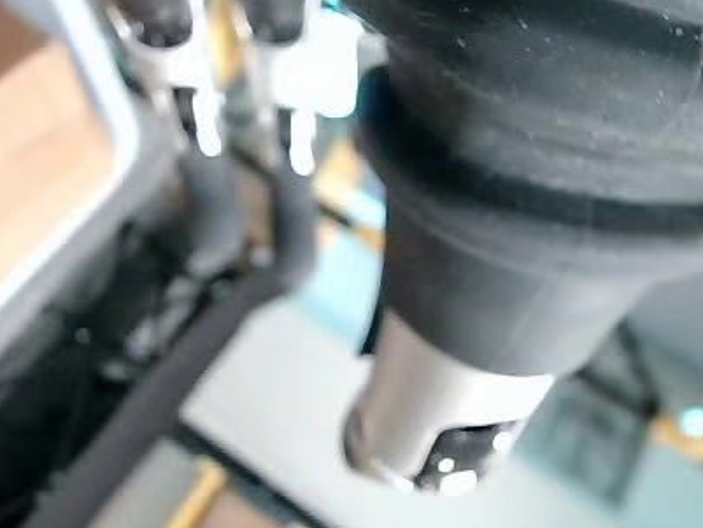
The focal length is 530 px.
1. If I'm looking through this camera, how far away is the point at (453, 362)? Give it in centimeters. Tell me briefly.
Maybe 12.1 cm.
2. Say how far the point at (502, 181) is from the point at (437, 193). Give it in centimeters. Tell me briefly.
Roughly 0.9 cm in a straight line.
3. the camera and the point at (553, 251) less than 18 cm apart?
Yes.
